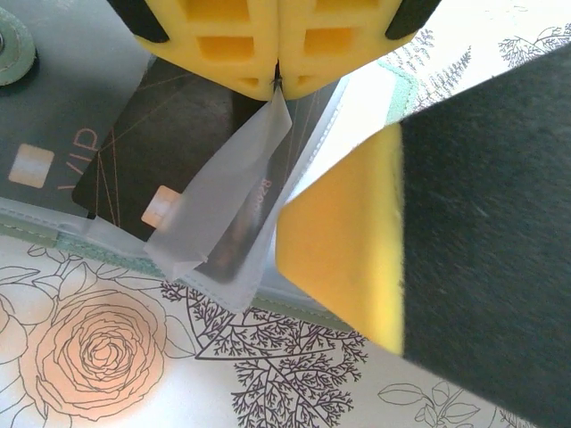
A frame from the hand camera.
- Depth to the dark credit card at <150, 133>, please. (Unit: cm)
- Around 11.0 cm
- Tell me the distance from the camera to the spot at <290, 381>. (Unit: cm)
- Around 12.4 cm
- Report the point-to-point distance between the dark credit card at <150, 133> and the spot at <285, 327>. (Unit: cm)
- Around 8.0 cm
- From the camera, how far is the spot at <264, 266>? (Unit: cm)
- Around 11.9 cm
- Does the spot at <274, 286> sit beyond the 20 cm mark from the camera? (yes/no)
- No
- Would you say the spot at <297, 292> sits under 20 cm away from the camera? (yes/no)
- Yes
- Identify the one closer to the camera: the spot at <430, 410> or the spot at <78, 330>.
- The spot at <78, 330>
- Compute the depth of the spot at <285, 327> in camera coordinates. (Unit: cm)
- Around 12.5 cm
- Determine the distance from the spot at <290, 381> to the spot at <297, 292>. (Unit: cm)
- Around 3.2 cm
